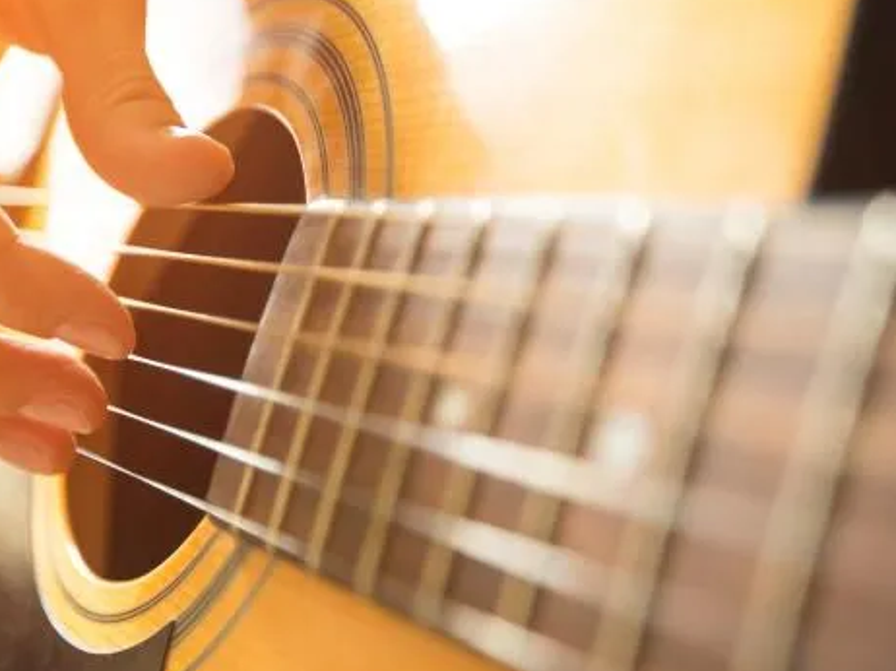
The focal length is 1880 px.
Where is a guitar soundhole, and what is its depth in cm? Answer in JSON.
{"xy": [169, 396], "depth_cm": 32.8}
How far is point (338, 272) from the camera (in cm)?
26.8
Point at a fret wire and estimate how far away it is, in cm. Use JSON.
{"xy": [673, 462], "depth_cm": 21.5}
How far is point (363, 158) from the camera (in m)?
0.277
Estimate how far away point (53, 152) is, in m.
0.369
